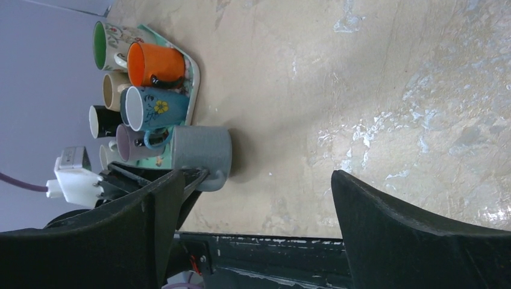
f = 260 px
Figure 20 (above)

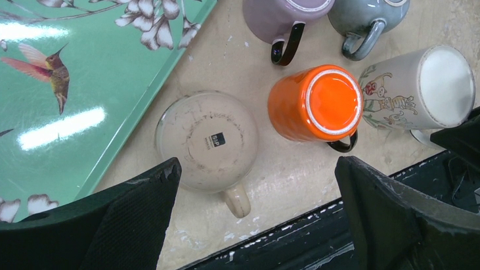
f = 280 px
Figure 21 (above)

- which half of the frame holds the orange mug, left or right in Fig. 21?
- Right.
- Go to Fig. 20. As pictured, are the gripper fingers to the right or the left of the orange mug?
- Right.
